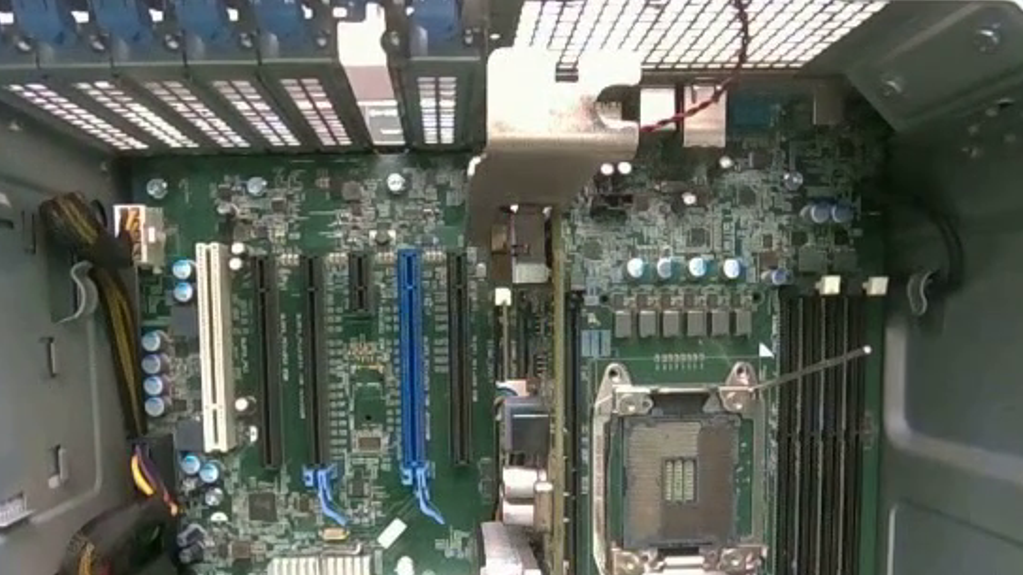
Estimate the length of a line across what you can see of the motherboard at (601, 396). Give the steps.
Real span ≈ 31.8 cm
Edge pixels: (148, 401), (879, 393)
Span in the image = √((879 − 148)² + (401 − 393)²) = 731 px
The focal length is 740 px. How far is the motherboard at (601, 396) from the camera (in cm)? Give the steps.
Depth = focal length × real span / span in the image = 740 × 31.8 / 731 = 32.2 cm
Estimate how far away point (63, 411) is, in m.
0.267
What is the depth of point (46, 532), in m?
0.253
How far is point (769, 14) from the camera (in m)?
0.225
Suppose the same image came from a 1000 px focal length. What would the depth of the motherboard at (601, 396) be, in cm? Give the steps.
Depth = focal length × real span / span in the image = 1000 × 31.8 / 731 = 43.5 cm
